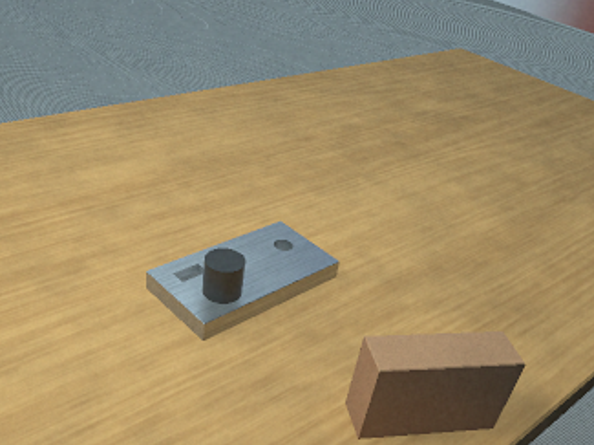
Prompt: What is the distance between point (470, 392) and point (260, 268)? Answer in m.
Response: 0.19 meters.

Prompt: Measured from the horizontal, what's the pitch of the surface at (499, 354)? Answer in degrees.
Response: 1°.

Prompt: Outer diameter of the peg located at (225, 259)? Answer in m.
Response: 0.03 meters.

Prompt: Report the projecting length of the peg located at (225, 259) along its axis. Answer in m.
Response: 0.03 meters.

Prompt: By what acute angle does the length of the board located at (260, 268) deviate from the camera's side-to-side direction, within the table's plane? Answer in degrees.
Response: 44°.

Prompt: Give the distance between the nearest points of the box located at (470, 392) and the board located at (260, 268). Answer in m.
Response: 0.10 meters.

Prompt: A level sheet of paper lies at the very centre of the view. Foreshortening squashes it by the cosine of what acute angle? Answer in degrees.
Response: 59°.

